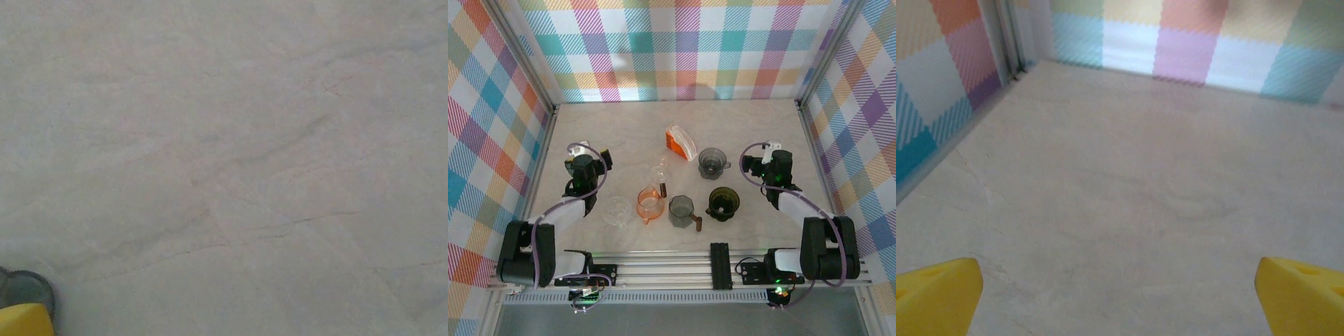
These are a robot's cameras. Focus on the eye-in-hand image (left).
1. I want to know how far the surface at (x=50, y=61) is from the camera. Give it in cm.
35 cm
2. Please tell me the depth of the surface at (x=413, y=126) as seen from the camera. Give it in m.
0.25 m
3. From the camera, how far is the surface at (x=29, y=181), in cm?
28 cm
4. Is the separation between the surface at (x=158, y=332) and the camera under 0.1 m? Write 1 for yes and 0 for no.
0
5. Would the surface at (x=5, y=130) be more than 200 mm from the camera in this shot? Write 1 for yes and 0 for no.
1
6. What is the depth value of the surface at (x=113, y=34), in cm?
36 cm
